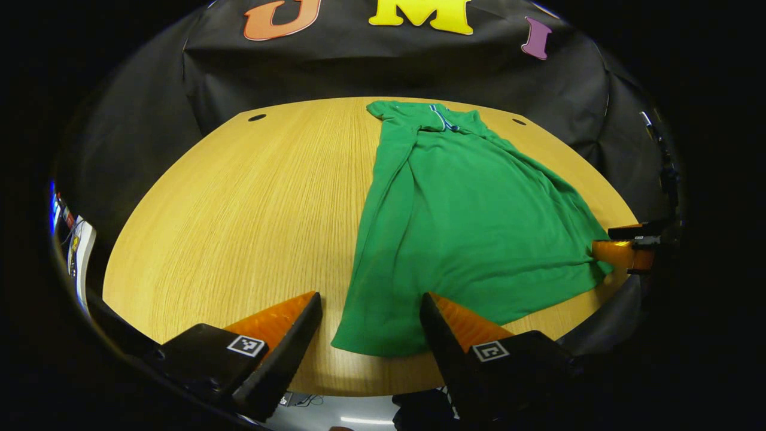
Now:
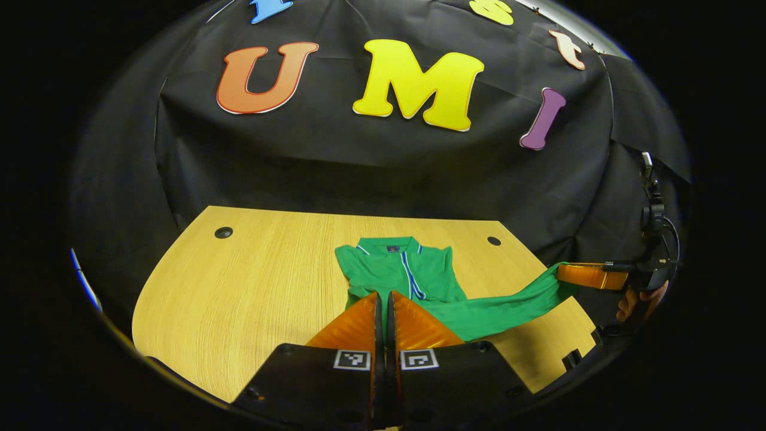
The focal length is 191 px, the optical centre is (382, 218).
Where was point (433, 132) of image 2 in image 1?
[442, 34]
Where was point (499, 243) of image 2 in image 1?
[525, 124]
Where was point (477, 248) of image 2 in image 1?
[504, 121]
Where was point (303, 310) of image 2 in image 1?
[335, 135]
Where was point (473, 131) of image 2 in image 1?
[477, 35]
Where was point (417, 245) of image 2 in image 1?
[444, 107]
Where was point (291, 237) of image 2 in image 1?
[323, 109]
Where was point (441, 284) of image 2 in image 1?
[473, 126]
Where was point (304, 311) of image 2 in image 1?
[337, 135]
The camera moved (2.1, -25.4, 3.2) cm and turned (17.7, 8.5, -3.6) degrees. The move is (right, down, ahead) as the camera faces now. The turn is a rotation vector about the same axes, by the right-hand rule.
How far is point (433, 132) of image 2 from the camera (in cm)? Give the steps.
In image 1: (442, 34)
Lens distortion: too large to triangulate
Estimated depth ~ 44.9 cm
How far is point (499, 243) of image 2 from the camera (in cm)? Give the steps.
In image 1: (525, 124)
Lens distortion: too large to triangulate
Estimated depth ~ 56.2 cm
